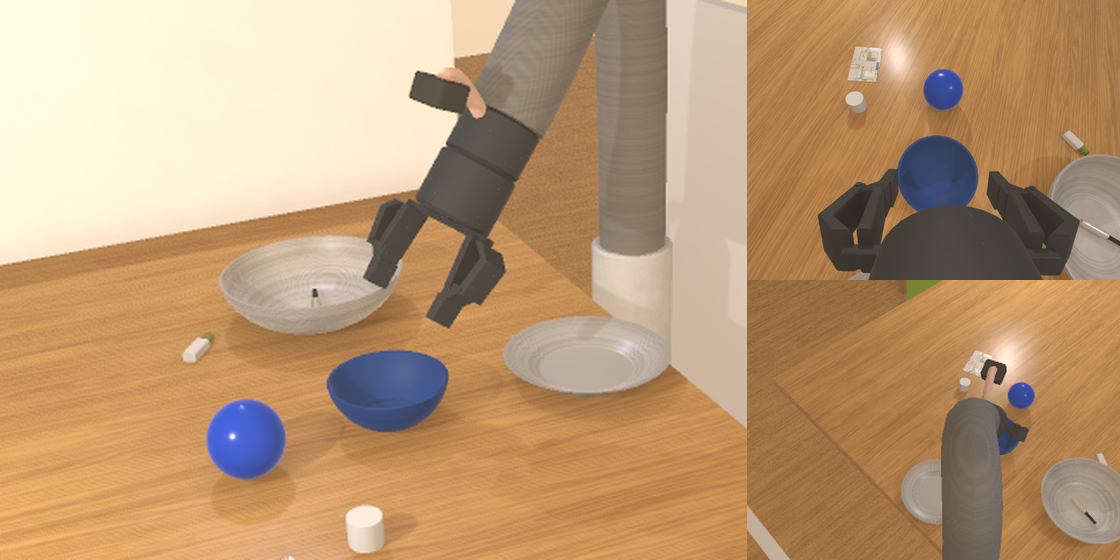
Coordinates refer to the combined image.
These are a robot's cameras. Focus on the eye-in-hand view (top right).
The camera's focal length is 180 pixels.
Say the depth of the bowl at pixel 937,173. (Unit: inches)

around 10.9 inches

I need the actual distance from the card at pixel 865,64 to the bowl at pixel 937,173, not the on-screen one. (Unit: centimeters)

around 25.2 centimeters

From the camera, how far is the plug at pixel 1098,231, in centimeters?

around 25.3 centimeters

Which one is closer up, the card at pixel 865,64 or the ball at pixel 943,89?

the ball

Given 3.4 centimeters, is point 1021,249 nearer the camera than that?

no

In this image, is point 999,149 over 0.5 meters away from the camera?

no

